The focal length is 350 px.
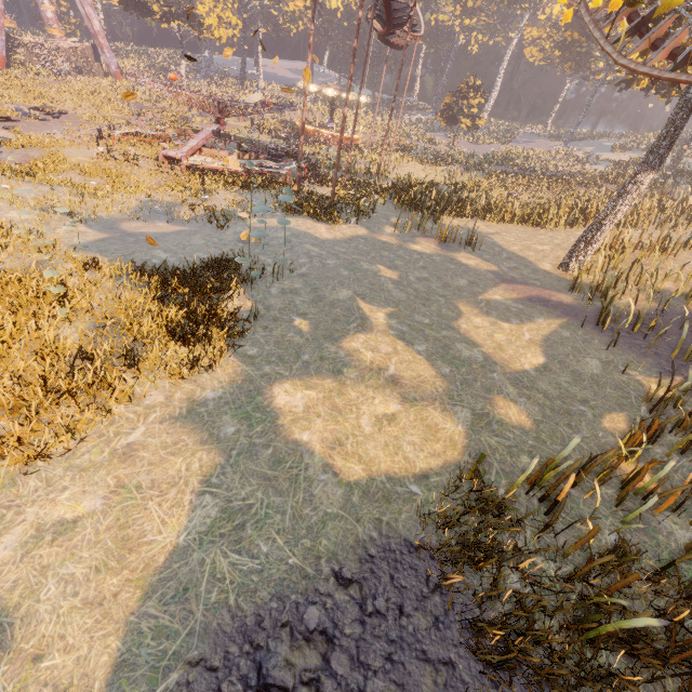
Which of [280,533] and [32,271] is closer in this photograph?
[280,533]

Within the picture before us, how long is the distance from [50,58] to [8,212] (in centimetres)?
4828

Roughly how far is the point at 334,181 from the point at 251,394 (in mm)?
13066

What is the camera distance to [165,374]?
650 centimetres

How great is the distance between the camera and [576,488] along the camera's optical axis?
6.12 meters

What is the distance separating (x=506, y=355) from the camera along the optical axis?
361 inches

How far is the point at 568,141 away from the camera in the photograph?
47.7 m

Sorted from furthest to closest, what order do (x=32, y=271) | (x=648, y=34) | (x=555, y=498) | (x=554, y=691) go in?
(x=648, y=34), (x=32, y=271), (x=555, y=498), (x=554, y=691)

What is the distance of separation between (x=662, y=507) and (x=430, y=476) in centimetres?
395

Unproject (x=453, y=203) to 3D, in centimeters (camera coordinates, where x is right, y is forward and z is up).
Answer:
(600, 1930, 793)

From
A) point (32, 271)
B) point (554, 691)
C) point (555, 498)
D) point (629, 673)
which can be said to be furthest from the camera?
point (32, 271)

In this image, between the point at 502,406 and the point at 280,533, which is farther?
the point at 502,406

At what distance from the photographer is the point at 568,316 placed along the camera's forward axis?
11336 mm

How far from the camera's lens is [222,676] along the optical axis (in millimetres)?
3465

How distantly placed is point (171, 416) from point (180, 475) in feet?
3.77

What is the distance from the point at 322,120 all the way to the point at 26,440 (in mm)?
56046

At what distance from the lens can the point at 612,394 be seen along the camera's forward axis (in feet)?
27.6

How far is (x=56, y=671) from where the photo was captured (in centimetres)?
330

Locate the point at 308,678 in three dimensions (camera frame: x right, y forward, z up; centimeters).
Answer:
(-38, 357, -343)

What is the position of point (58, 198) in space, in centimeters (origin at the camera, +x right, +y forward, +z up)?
(-1049, 1264, 539)

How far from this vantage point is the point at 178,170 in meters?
19.5

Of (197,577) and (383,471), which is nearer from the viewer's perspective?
(197,577)

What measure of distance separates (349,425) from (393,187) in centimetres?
1882
